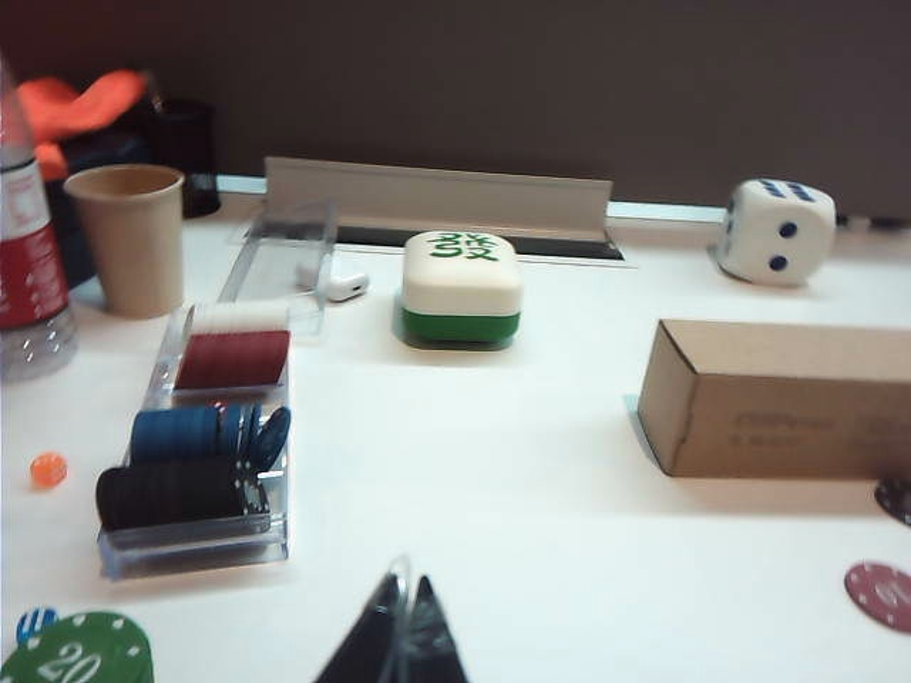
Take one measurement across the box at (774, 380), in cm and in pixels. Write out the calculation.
True span ≈ 8.8 cm
Endpoints: (773, 478), (776, 324)
Span in the image = sqrt((776 - 773)^2 + (478 - 324)^2) = 154 px
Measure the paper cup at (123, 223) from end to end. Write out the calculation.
True span ≈ 10.8 cm
Endpoints: (123, 165), (123, 315)
Span in the image = 315 - 165 = 150 px
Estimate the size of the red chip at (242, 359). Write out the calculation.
True span ≈ 5.7 cm
Endpoints: (183, 362), (285, 357)
Span in the image = sqrt((285 - 183)^2 + (362 - 357)^2) = 102 px
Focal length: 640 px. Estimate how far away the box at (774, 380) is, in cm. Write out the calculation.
Depth = focal length * true span / span in the image = 640 * 8.8 / 154 = 36.6 cm
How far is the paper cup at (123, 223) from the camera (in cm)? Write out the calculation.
Depth = focal length * true span / span in the image = 640 * 10.8 / 150 = 46.1 cm
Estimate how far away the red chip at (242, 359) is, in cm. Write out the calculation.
Depth = focal length * true span / span in the image = 640 * 5.7 / 102 = 35.8 cm
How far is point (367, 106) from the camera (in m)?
0.681
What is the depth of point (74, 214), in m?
0.473
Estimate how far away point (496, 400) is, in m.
0.412
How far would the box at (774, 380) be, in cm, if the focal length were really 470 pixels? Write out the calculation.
Depth = focal length * true span / span in the image = 470 * 8.8 / 154 = 26.9 cm
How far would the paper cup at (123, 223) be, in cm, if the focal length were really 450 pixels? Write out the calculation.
Depth = focal length * true span / span in the image = 450 * 10.8 / 150 = 32.4 cm
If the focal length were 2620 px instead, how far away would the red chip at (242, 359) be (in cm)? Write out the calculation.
Depth = focal length * true span / span in the image = 2620 * 5.7 / 102 = 146.4 cm
